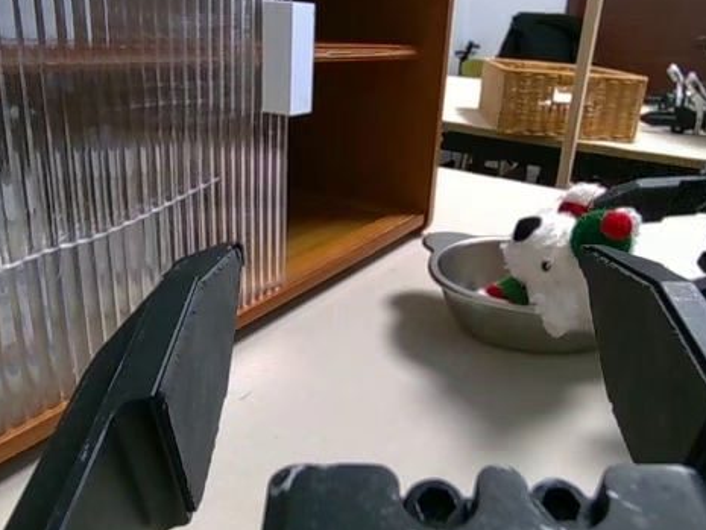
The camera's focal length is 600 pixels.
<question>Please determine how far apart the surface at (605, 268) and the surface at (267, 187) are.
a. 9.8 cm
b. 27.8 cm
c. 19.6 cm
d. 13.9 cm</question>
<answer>b</answer>
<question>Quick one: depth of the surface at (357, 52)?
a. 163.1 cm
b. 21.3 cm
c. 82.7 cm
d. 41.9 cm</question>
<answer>d</answer>
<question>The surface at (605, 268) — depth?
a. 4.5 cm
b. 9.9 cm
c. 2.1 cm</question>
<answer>b</answer>
